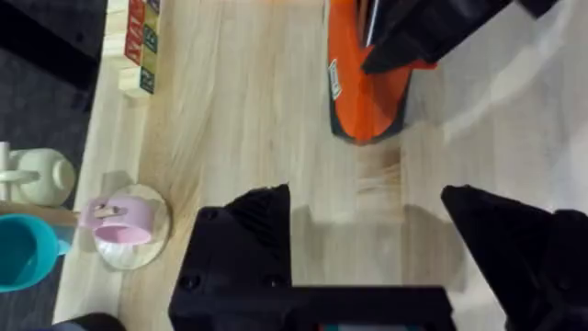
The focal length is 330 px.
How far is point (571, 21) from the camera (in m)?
0.350
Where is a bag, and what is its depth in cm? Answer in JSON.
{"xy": [362, 92], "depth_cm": 30.1}
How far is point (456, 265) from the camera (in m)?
0.328
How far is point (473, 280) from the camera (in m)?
0.322
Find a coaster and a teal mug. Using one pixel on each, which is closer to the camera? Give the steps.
Coaster: at (114, 255), depth ≈ 40.0 cm
Teal mug: at (22, 250), depth ≈ 26.9 cm
Depths: 26.9 < 40.0
Answer: teal mug
